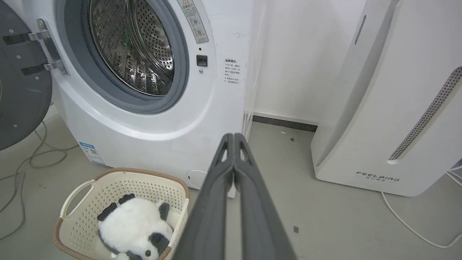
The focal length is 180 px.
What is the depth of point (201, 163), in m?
0.531
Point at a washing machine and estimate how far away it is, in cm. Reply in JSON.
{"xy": [142, 65], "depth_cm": 58.6}
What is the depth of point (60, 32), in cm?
40.7
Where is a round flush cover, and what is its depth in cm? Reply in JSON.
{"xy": [36, 98], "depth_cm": 44.5}
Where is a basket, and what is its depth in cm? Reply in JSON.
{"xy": [154, 186], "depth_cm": 55.9}
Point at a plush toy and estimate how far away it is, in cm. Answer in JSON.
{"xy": [135, 232], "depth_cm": 43.6}
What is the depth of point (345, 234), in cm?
54.9
